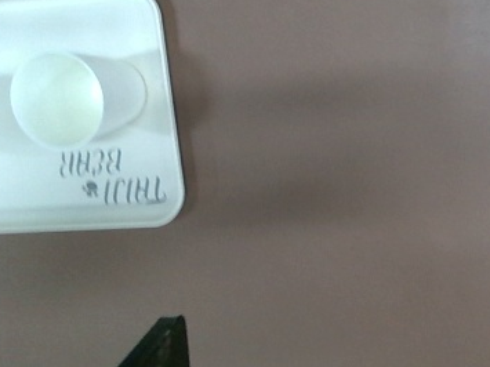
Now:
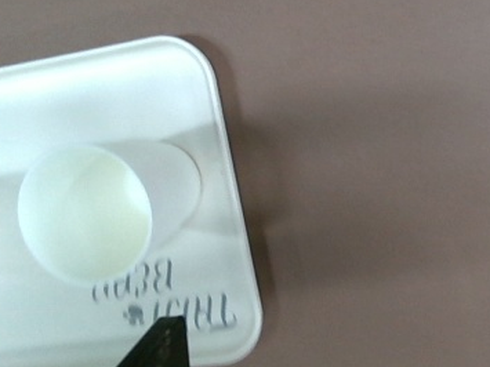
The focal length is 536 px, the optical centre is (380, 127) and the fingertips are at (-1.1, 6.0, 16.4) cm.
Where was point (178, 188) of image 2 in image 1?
[128, 95]
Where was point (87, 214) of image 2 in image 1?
[60, 105]
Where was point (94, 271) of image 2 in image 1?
[61, 140]
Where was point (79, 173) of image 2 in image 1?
[57, 73]
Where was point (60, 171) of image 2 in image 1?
[44, 69]
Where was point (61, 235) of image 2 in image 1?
[40, 114]
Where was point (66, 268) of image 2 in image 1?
[42, 137]
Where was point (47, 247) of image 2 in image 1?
[29, 121]
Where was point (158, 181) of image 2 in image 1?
[113, 87]
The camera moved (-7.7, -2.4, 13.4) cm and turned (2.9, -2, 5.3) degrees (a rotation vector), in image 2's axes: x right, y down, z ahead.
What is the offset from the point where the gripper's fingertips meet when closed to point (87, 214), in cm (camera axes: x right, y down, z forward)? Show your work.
Same point in image 1: (60, 105)
Lens distortion: small
With the camera's turn undone = (60, 105) rotated by (-2.9, 2, -5.3) degrees = (85, 160)
Parallax in y = 160 − 214 = -54 px
Pixels from centre = 160 − 127 = 33 px
Depth = (focal length × move down − pixels from centre × move ahead) / parallax = (536 × (-2.4) − 33 × 13.4) / (-54) = (-1286.4 − 442.2) / (-54) = -1728.6 / (-54) = 32.0 cm
Right of the camera = (x − centre x) × depth / focal length = (87 − 380) × 32.0 / 536 = -17.5 cm
Down from the camera = (y − centre y) × depth / focal length = (214 − 127) × 32.0 / 536 = 5.2 cm
Offset = (right, down, depth) − fingertips = (-17.5, 5.2, 32.0) − (-1.1, 6.0, 16.4) = (-16.4, -0.8, 15.6) cm
Is that point where the fingertips would close? no
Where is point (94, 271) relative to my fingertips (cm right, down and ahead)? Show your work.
Same point in image 1: (61, 140)
Lens distortion: small
With the camera's turn undone = (61, 140) rotated by (-2.9, 2, -5.3) degrees = (88, 195)
Parallax in y = 195 − 271 = -76 px
Pixels from centre = 195 − 127 = 68 px
Depth = (focal length × move down − pixels from centre × move ahead) / parallax = (536 × (-2.4) − 68 × 13.4) / (-76) = (-1286.4 − 911.2) / (-76) = -2197.6 / (-76) = 28.9 cm
Right of the camera ≈ -15.6 cm
Down from the camera ≈ 7.8 cm
Offset = (right, down, depth) − fingertips = (-15.6, 7.8, 28.9) − (-1.1, 6.0, 16.4) = (-14.5, 1.8, 12.5) cm
Is that point where the fingertips would close? no
